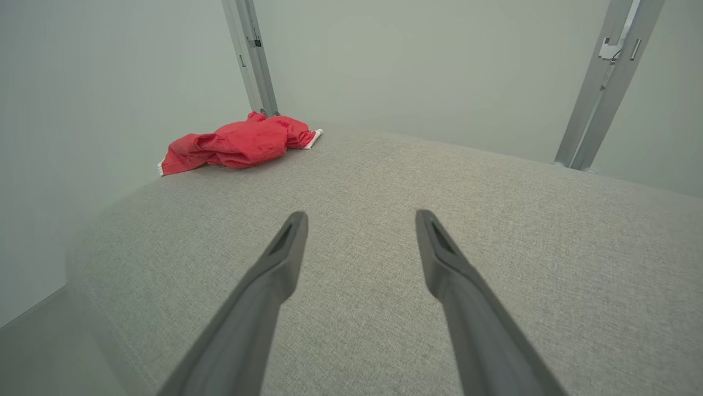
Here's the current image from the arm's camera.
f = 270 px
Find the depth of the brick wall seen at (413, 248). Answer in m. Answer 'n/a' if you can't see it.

n/a

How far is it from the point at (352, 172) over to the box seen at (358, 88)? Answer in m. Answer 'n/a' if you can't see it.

n/a

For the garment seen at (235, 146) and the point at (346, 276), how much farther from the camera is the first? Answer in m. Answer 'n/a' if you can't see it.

0.143 m

